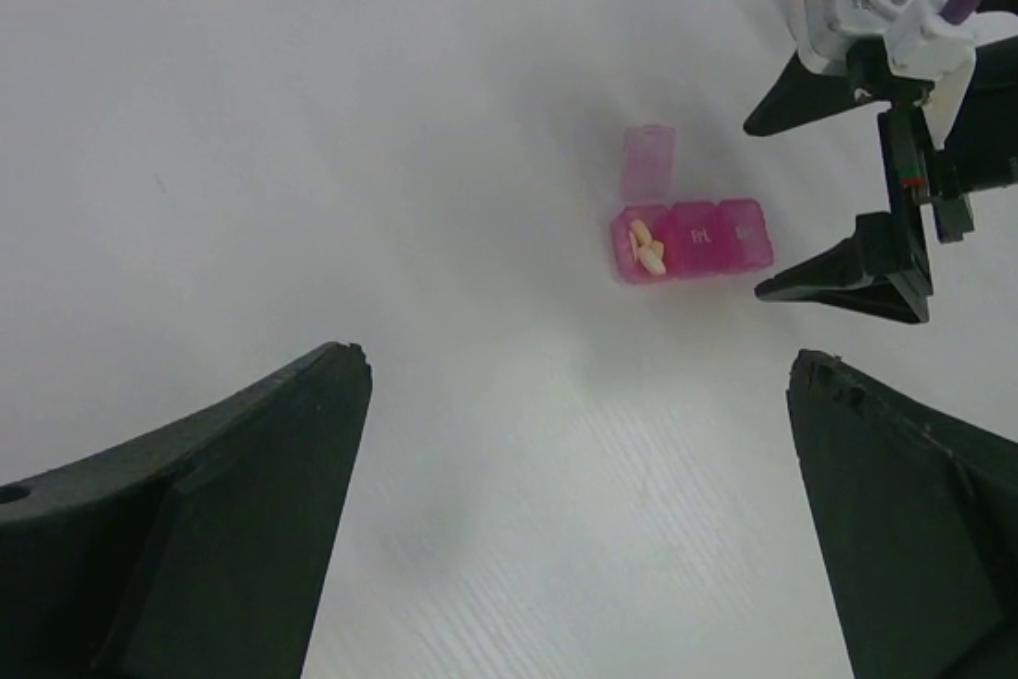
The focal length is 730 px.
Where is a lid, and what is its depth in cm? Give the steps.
Position in the image: (650, 144)
Opposite edges: (644, 201), (651, 126)
Size in the image = √((651 − 644)² + (201 − 126)²) = 75 px
True size ≈ 3.8 cm
Depth = focal length × true size / size in the image = 730 × 3.8 / 75 = 37.0 cm
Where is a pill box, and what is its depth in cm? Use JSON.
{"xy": [707, 237], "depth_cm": 37.9}
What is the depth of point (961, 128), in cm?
27.0
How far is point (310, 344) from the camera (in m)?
0.314
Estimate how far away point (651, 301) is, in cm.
38.1
